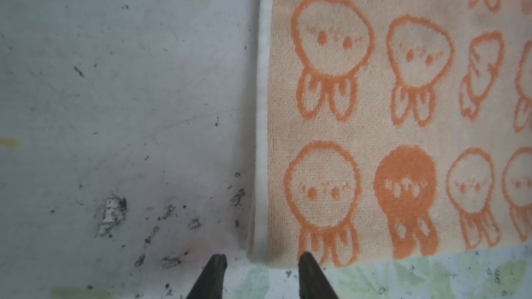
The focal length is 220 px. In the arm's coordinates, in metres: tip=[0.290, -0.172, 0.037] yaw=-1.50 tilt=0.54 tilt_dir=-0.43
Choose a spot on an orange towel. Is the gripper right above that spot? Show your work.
Orange towel: at (417, 103)
Where the gripper would land: (250, 248)
Offset right in the picture ≈ 0.104 m
Offset up in the picture ≈ 0.072 m
Picture right, in the arm's axes = (cos(yaw), sin(yaw)) = (cos(-1.50), sin(-1.50)) = (0.071, -0.997)
Picture up, in the arm's axes = (-sin(yaw), cos(yaw)) = (0.997, 0.071)
Move = offset right · picture right + offset up · picture up = 0.104 · (0.071, -0.997) + 0.072 · (0.997, 0.071) = (0.079, -0.099) m
Goal = tip + move = (0.290, -0.172) + (0.079, -0.099) = (0.369, -0.271) m
Length of the move = √(0.079² + (-0.099)²) = 0.127 m
Lined up (within 0.02 m)? 0.127 ≥ 0.02, so no
